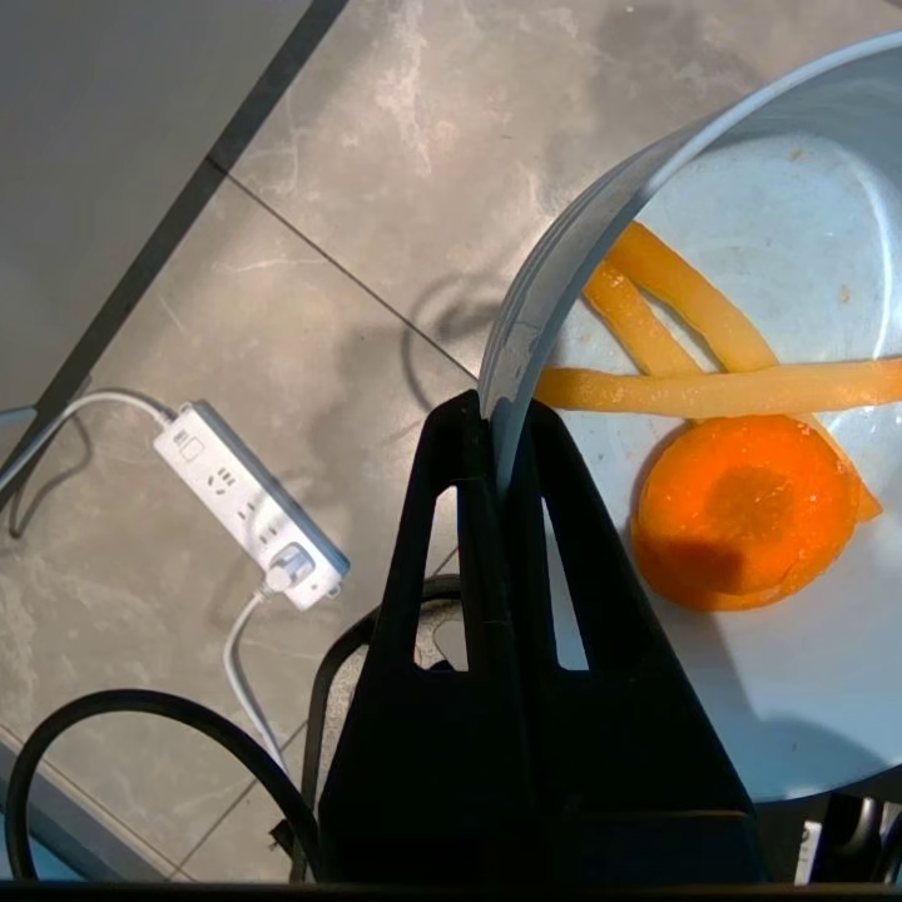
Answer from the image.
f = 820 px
Question: wondering how long the power strip is
Answer in centimeters. Round it.
Answer: 22 cm.

Question: Jaw opening for the power strip (centimeters)? Round it.
Answer: About 6 cm, judging by the image.

Question: camera to the power strip distance pls
Answer in centimeters. Round it.
Answer: Close to 75 cm.

